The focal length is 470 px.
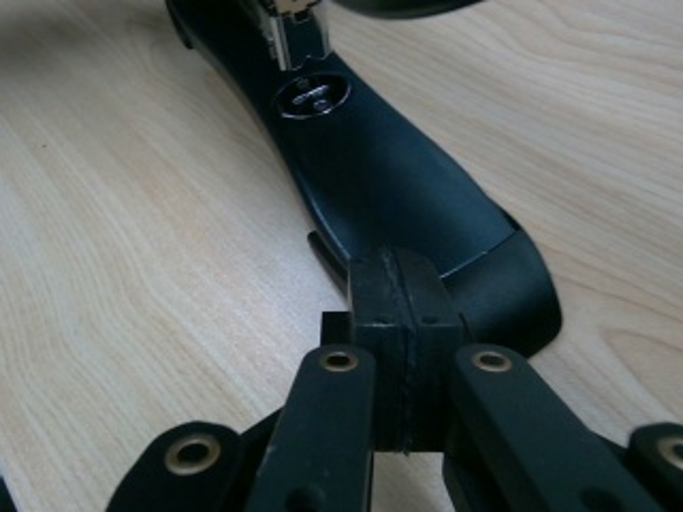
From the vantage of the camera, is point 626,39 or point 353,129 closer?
point 353,129

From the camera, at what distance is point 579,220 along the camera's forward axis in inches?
5.51

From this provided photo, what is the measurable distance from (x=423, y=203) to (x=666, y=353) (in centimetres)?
7.2

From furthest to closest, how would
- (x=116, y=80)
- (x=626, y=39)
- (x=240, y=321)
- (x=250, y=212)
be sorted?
1. (x=116, y=80)
2. (x=626, y=39)
3. (x=250, y=212)
4. (x=240, y=321)

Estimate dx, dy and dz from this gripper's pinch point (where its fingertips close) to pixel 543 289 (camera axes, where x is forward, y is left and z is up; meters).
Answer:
(0.004, -0.041, -0.002)

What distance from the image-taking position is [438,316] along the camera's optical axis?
75 mm

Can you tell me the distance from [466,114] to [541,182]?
0.133 ft

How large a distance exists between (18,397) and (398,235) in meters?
0.113

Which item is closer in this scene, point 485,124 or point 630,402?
point 630,402

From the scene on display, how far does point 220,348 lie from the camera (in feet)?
0.425

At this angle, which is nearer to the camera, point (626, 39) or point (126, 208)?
point (126, 208)

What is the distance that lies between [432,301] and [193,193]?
113mm

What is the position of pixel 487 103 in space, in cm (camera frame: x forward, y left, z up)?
(17.3, -5.5, 5.7)

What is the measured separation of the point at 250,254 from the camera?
0.146 meters

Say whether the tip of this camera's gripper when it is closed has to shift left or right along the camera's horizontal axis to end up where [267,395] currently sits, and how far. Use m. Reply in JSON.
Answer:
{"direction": "left", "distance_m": 0.029}

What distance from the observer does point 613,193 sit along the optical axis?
0.144m

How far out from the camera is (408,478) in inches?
3.98

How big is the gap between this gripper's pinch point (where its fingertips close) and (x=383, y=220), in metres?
0.025

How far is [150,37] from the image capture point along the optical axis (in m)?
0.226

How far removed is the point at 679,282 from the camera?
0.410ft

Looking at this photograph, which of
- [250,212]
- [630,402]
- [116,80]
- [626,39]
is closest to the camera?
[630,402]

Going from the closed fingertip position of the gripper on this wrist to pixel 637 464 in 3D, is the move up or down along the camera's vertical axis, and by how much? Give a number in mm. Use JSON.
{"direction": "down", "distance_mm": 18}

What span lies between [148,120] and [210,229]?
2.69 inches

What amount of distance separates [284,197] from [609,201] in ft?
0.340

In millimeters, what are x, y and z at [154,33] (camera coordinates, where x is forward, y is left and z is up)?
(227, 92, 110)

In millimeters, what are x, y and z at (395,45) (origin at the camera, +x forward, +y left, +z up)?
(200, -24, 91)

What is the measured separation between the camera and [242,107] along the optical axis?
18.8cm
